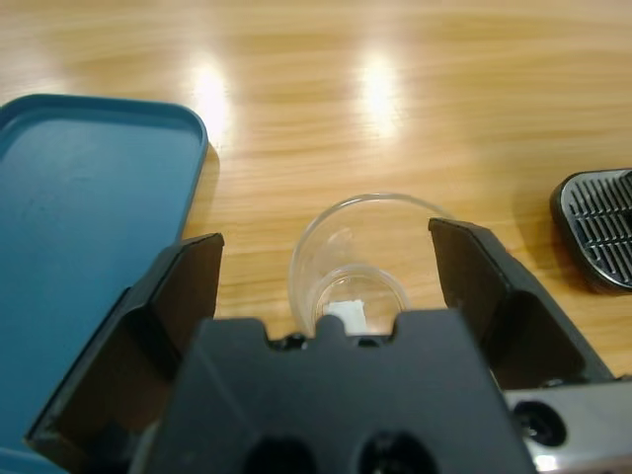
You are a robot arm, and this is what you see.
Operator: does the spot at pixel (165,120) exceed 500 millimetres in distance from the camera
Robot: nope
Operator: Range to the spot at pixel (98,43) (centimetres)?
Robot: The depth is 25.5 centimetres.
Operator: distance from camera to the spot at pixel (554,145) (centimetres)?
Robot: Depth: 23.7 centimetres.
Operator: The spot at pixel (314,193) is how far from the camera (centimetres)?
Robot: Close to 20.8 centimetres.
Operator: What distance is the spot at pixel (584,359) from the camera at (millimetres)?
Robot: That's 60 millimetres.
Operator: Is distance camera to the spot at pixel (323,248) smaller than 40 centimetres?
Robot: yep
